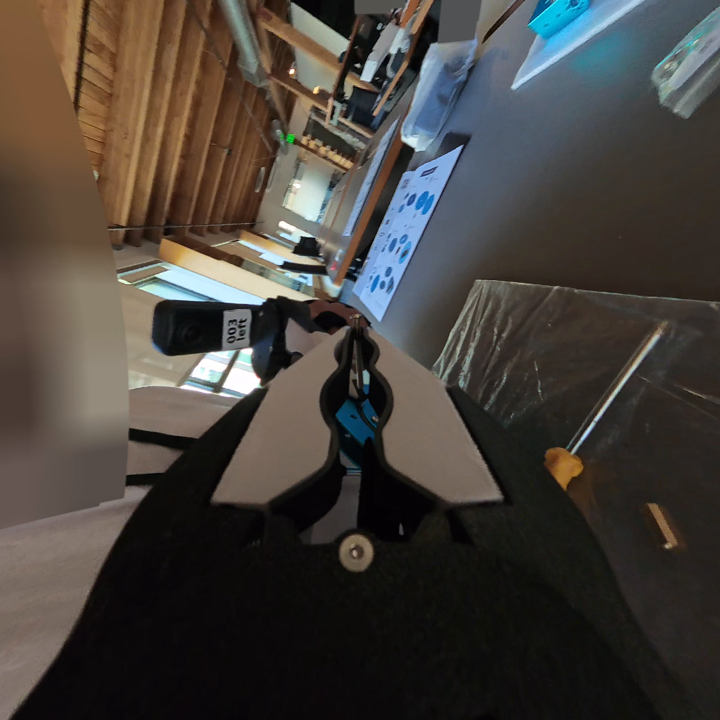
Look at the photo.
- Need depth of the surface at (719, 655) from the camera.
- 3.9in.
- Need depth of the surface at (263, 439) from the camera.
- 3.1in.
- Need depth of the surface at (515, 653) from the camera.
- 1.6in.
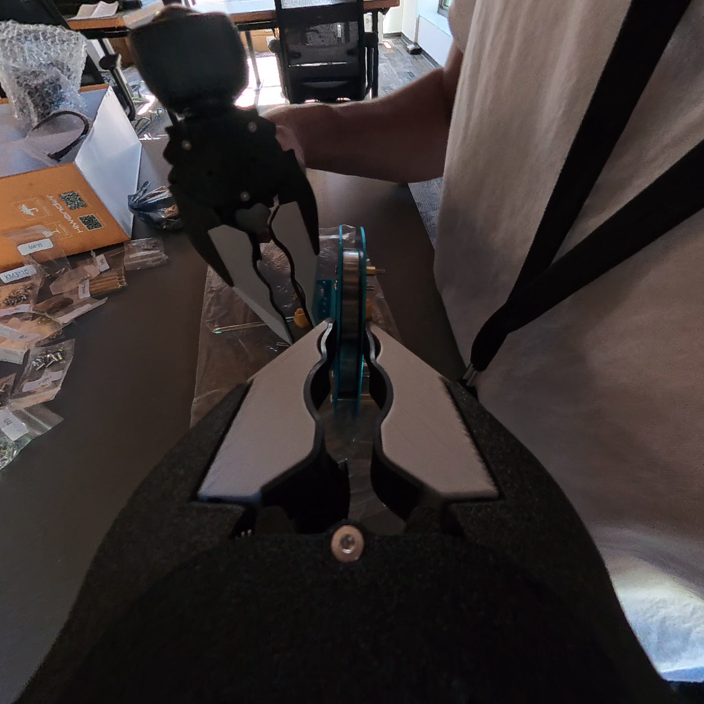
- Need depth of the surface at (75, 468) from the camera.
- 8.2in.
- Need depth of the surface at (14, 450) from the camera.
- 8.4in.
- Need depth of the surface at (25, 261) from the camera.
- 12.7in.
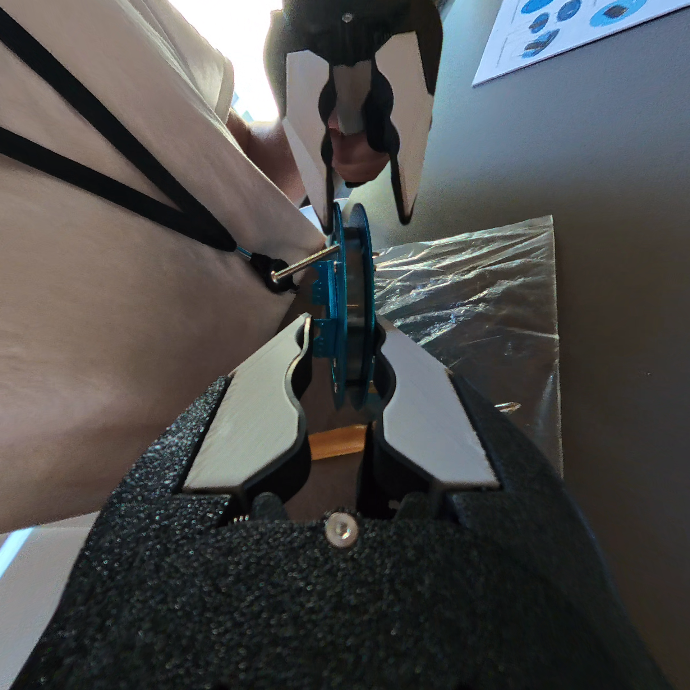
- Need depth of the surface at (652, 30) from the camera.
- 9.6in.
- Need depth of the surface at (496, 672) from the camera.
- 1.5in.
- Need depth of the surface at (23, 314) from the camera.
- 6.7in.
